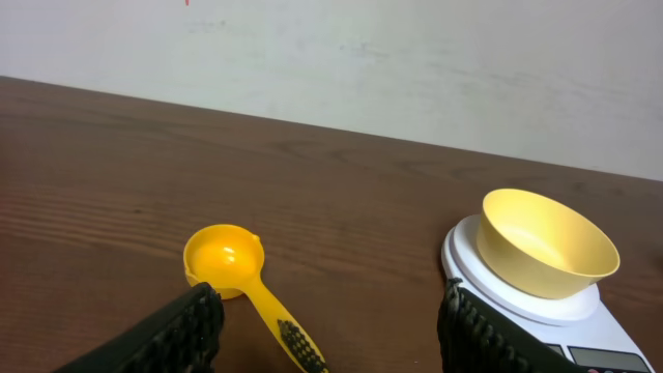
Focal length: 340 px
> In the camera image, is the pale yellow bowl at (x=548, y=244) up or down from the white scale at (x=600, y=334)?
up
> For the yellow measuring spoon at (x=240, y=275) to reach the white scale at (x=600, y=334), which vertical direction in the image does it need to move?
down
> What horizontal direction, left or right, takes the pale yellow bowl at (x=548, y=244) to the yellow measuring spoon at (x=240, y=275) in this picture?
left
